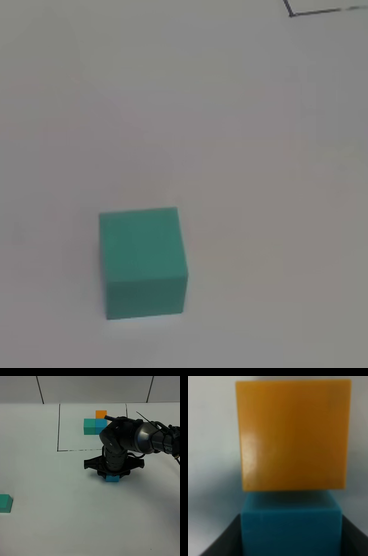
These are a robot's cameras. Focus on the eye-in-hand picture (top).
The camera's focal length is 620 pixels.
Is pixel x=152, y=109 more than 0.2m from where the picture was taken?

Yes.

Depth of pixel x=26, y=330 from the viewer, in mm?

337mm.

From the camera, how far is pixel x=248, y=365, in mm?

340mm.

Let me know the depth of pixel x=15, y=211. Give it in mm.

378mm.

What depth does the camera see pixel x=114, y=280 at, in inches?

12.7in.

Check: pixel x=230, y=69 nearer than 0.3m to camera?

No.

